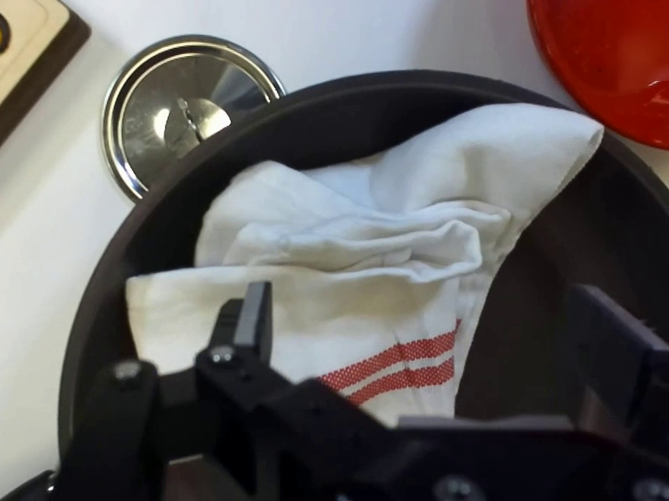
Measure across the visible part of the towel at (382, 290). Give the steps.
Actual span ≈ 12.8 cm
Endpoints: (350, 162), (414, 415)
Span in pixels = sqrt((414 - 350)^2 + (415 - 162)^2) = 261 px
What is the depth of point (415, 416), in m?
0.243
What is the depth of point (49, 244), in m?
0.276
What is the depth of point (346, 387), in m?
0.242
